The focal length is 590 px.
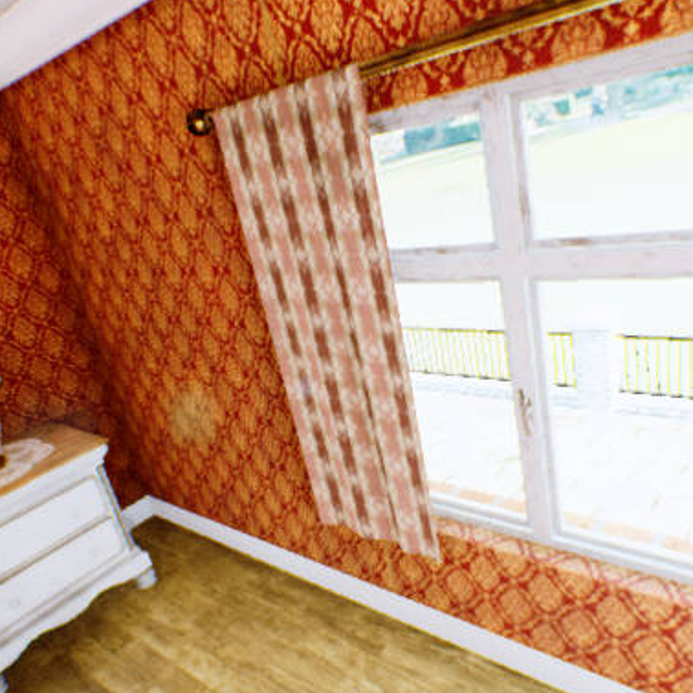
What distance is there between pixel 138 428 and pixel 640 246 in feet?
11.4

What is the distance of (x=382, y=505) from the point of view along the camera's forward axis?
257cm

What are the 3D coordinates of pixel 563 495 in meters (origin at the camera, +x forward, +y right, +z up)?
(3.08, 1.18, -0.81)

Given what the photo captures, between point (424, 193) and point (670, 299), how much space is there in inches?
2340

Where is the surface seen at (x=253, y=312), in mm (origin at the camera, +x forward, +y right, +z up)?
(2800, -429, 154)

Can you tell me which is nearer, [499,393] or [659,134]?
[499,393]

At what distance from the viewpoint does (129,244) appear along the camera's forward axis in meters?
3.30

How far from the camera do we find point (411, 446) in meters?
2.27

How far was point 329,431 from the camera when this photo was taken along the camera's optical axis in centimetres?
261

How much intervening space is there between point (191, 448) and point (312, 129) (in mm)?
2356

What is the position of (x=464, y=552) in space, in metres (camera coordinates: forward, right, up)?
(2.46, 0.51, -0.89)

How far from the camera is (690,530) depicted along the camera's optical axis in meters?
2.60

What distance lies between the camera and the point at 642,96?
6474 cm

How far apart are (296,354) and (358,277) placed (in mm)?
566

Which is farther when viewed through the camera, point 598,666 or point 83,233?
point 83,233

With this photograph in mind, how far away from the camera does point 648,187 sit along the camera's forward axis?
4203 centimetres

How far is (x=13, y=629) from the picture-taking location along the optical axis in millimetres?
3129

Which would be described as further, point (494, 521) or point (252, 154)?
point (494, 521)

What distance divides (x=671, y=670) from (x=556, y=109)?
76264 mm

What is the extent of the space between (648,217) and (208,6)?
114 feet

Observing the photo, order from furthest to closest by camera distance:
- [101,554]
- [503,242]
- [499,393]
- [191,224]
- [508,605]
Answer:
[499,393] > [101,554] > [191,224] > [508,605] > [503,242]

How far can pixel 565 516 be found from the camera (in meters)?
2.43

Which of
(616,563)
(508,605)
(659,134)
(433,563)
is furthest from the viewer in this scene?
(659,134)
